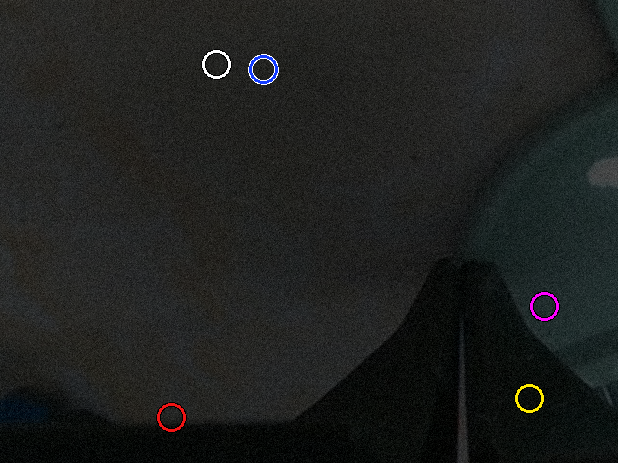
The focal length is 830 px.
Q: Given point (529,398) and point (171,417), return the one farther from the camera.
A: point (171,417)
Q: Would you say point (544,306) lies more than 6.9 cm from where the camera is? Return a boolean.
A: true
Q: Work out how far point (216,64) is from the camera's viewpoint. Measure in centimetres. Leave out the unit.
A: 14.4
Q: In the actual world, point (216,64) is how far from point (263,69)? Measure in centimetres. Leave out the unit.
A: 0.8
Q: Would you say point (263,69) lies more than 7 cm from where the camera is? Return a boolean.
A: true
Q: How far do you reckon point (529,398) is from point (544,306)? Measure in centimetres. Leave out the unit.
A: 6.9
